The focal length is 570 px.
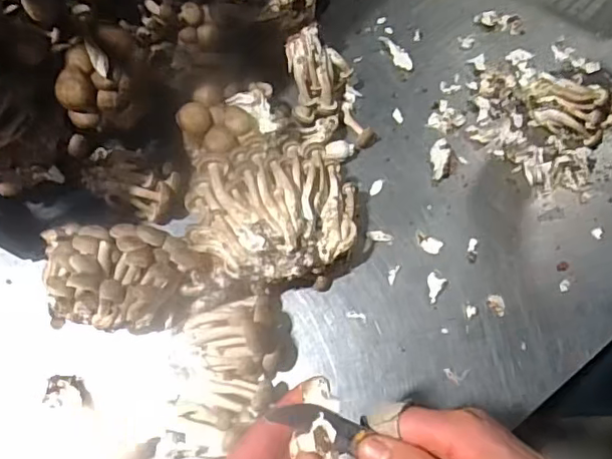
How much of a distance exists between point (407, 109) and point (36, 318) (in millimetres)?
491

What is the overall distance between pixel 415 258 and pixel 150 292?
0.29m

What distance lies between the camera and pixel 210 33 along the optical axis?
634mm

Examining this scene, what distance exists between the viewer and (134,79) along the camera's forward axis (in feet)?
1.96

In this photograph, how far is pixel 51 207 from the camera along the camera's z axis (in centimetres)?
64.9

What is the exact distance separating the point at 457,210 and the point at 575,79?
9.63 inches

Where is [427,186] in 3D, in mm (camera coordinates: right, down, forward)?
(144, -50, 678)

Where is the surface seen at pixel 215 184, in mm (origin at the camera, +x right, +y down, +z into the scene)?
(-87, -43, 548)

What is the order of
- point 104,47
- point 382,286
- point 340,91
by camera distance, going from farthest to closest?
1. point 340,91
2. point 382,286
3. point 104,47

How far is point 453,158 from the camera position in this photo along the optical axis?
688mm

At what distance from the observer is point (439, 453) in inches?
11.81

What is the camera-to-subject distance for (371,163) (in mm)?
689

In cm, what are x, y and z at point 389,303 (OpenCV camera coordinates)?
(9.2, 8.1, 62.9)

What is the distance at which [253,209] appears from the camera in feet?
1.81

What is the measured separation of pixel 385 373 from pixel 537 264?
0.21 meters

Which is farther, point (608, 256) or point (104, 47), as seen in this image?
point (608, 256)

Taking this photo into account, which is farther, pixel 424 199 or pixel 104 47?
pixel 424 199

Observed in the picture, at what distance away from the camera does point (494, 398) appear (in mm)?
593

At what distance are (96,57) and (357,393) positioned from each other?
42.5 cm

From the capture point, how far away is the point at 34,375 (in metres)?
0.59

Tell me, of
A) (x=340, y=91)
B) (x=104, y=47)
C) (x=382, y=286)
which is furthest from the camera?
(x=340, y=91)

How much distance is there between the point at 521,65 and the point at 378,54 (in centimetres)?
18.2
